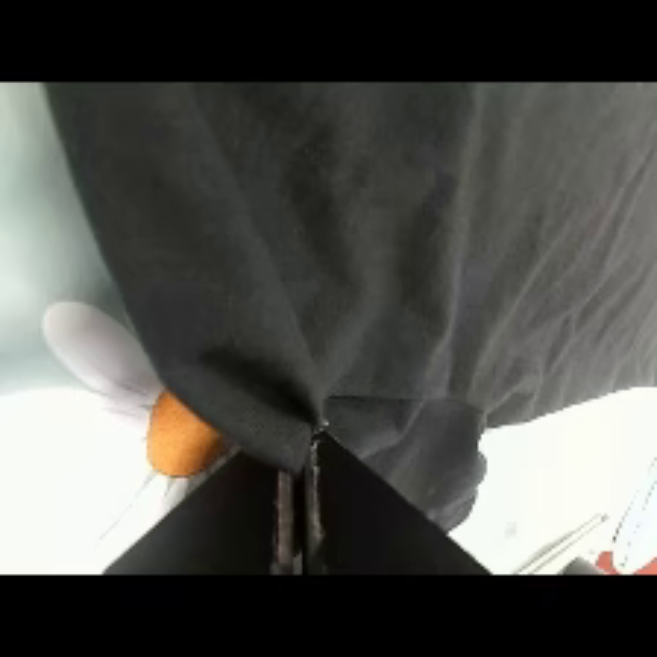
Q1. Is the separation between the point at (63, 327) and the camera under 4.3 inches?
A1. no

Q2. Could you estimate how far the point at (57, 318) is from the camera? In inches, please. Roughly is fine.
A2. about 6 inches

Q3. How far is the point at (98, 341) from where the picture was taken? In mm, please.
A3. about 152 millimeters

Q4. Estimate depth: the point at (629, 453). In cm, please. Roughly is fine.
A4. about 68 centimeters

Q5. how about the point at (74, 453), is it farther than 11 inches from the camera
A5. no

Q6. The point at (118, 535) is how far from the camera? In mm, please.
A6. about 184 millimeters

